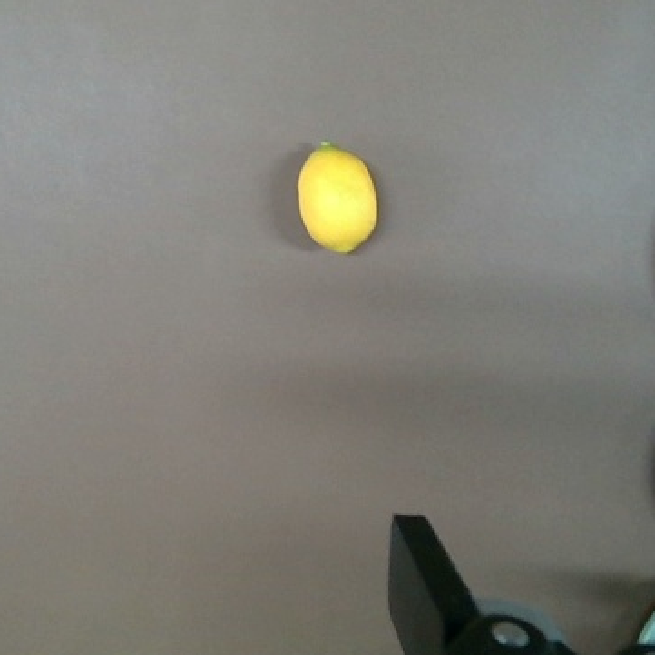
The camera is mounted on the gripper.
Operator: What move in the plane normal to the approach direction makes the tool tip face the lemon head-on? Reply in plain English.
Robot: To center the lemon on the tool axis, the gripper moves 0.098 m to the right and 0.099 m up.
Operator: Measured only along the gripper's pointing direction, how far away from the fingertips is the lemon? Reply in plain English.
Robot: The forward offset of the lemon from the gripper's fingertips along the approach axis is 0.412 m.
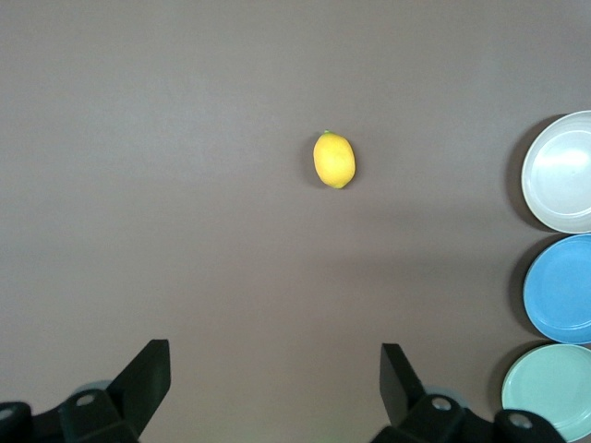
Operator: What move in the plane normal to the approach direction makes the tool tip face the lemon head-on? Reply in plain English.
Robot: To center the lemon on the tool axis, the gripper moves 0.064 m to the right and 0.139 m up.
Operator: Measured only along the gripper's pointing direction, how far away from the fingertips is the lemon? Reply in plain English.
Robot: The forward offset of the lemon from the gripper's fingertips along the approach axis is 0.398 m.
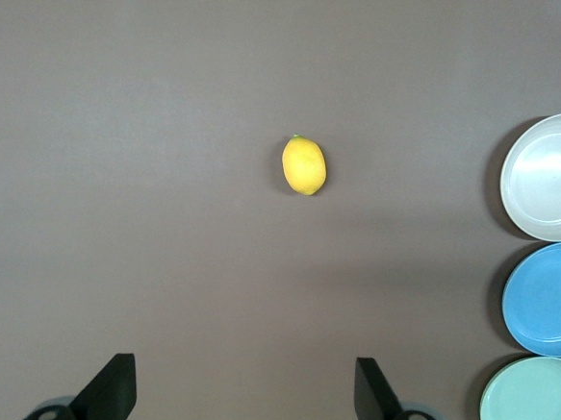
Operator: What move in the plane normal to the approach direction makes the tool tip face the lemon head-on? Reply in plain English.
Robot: To center the lemon on the tool axis, the gripper moves 0.057 m to the right and 0.140 m up.
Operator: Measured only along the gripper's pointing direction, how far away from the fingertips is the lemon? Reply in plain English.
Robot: The forward offset of the lemon from the gripper's fingertips along the approach axis is 0.395 m.
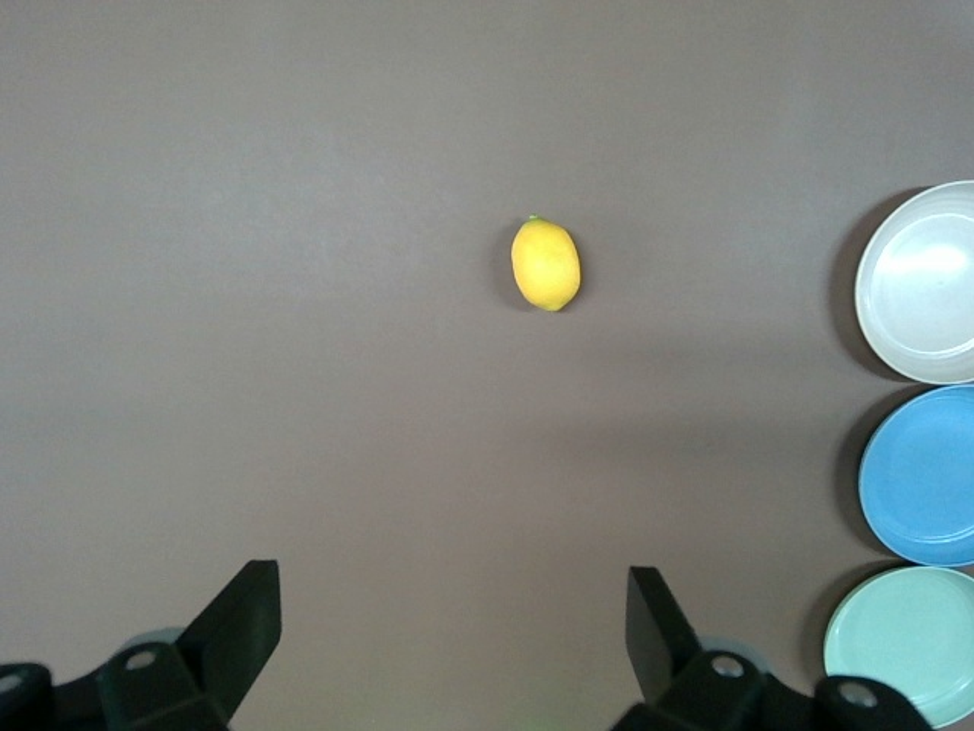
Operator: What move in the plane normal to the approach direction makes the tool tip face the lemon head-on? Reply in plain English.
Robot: To center the lemon on the tool axis, the gripper moves 0.057 m to the right and 0.141 m up.
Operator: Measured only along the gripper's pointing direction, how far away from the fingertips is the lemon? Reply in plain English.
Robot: The forward offset of the lemon from the gripper's fingertips along the approach axis is 0.398 m.
